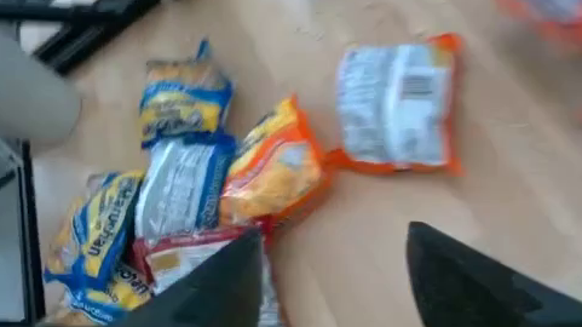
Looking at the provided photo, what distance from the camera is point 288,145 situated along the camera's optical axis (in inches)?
13.96

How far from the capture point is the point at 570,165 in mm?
293

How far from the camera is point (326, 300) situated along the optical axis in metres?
0.33

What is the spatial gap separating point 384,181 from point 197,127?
7.97 inches

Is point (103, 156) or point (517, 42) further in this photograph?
point (103, 156)

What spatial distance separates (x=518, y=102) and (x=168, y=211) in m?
0.33

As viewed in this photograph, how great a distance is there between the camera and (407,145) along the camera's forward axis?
1.012 ft

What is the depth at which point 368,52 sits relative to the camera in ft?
1.19

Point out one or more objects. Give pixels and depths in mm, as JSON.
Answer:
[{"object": "lone packet", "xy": [396, 85], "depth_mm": 327}]

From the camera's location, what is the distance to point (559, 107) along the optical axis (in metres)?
0.31

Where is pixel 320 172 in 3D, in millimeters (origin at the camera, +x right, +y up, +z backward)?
(25, -8, -337)

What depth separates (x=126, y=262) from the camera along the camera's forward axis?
40.0 centimetres

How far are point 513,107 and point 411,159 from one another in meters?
0.10

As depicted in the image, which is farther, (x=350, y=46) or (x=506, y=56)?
(x=350, y=46)

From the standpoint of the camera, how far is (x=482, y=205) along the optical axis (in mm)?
308

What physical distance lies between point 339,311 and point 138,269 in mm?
205

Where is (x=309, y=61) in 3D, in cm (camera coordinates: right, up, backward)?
(2.0, 11.0, -43.0)

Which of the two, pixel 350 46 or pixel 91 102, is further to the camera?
pixel 91 102
